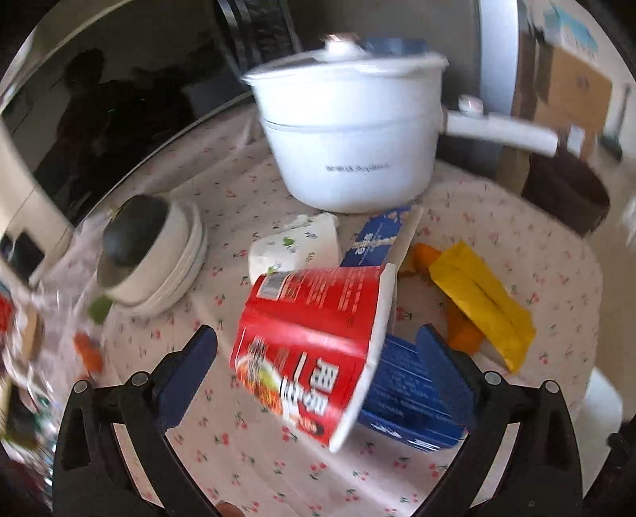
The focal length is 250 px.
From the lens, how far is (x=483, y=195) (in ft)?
0.88

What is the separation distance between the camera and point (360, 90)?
0.16 m

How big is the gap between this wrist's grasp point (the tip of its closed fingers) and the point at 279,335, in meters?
0.02

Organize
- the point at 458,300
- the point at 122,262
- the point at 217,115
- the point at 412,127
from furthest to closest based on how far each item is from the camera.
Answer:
the point at 217,115, the point at 122,262, the point at 412,127, the point at 458,300

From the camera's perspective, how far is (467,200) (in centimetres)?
27.0

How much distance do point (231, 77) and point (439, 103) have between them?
28.9cm

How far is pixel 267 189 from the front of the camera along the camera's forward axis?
1.146 ft

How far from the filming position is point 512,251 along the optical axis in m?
0.21

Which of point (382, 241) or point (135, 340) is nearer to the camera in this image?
point (382, 241)

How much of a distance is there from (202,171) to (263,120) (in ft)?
0.58

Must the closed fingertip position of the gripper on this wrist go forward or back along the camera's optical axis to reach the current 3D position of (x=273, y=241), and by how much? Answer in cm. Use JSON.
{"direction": "forward", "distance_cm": 8.5}

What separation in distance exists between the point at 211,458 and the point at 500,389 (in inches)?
9.23

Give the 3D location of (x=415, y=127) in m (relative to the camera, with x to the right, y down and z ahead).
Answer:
(0.094, -0.126, 0.198)

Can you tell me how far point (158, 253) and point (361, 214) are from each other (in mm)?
230

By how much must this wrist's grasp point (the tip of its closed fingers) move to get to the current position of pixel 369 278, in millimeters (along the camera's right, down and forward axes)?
(30, -24, 9)

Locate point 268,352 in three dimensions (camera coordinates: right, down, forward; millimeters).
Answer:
(-29, 54, 135)

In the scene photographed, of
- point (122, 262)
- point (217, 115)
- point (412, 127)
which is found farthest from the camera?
point (217, 115)

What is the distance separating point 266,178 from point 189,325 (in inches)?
9.59

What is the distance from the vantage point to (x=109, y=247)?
21.5cm

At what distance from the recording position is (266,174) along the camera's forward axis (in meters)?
0.37

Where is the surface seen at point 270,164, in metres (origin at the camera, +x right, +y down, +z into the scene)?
(-0.078, -0.157, 0.380)

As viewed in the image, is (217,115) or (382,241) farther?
(217,115)

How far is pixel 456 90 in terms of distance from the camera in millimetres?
303

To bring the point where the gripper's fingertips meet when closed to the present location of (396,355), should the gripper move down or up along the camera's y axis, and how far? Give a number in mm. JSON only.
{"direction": "down", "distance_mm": 26}

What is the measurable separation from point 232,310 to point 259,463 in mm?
155

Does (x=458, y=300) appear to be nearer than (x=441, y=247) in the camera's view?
Yes

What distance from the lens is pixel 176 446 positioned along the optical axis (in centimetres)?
16.1
